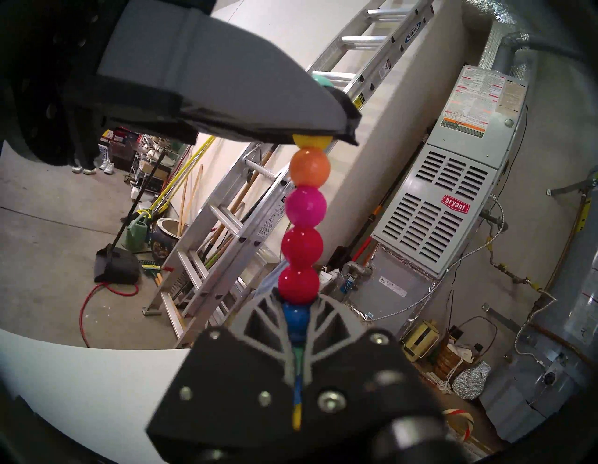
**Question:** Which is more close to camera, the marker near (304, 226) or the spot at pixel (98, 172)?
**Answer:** The marker near (304, 226), I think.

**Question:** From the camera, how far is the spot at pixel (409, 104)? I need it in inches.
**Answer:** Somewhere near 50.0 inches.

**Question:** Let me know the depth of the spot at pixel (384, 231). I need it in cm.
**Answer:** The camera is 105.1 centimeters from the spot at pixel (384, 231).

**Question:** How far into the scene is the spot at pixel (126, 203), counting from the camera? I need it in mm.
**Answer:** Maybe 2357 millimeters.

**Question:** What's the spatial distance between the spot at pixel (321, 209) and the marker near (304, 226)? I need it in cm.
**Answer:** They're about 1.1 centimeters apart.

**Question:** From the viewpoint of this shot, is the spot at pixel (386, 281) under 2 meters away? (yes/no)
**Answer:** yes

